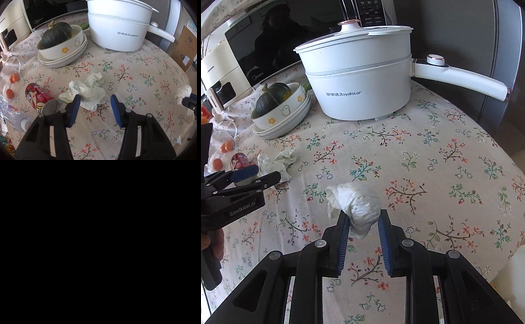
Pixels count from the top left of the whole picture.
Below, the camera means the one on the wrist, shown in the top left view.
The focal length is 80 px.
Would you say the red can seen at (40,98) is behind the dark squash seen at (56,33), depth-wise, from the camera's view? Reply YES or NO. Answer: NO
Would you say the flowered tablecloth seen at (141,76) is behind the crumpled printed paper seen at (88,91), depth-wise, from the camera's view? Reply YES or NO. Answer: YES
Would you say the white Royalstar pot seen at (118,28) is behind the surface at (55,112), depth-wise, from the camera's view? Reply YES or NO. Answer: YES
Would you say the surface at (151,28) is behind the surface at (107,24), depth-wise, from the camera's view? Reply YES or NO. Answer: YES
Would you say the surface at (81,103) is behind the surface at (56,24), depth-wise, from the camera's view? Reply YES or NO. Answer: NO
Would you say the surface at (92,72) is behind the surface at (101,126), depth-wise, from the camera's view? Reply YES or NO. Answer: YES
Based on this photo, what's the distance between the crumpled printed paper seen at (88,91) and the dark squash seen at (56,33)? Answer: Measured point to point, the crumpled printed paper seen at (88,91) and the dark squash seen at (56,33) are 0.163 m apart.
